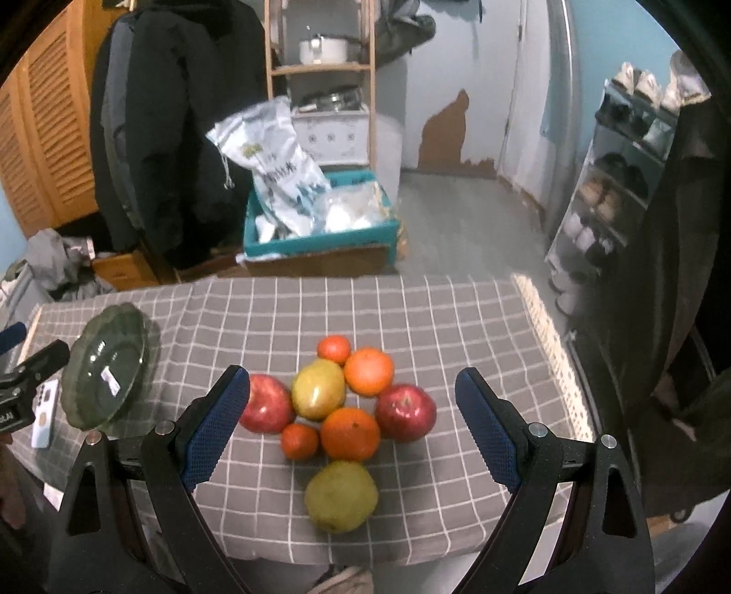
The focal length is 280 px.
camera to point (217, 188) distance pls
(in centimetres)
About 63.1 cm.
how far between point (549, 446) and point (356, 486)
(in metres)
Around 0.212 m.
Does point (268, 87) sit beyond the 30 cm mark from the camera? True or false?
True.
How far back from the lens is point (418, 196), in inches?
Around 56.5 in.
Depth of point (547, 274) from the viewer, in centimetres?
I'd say 103.1 cm.
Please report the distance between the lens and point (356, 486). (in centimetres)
Point (356, 486) sits about 21.7 cm away.
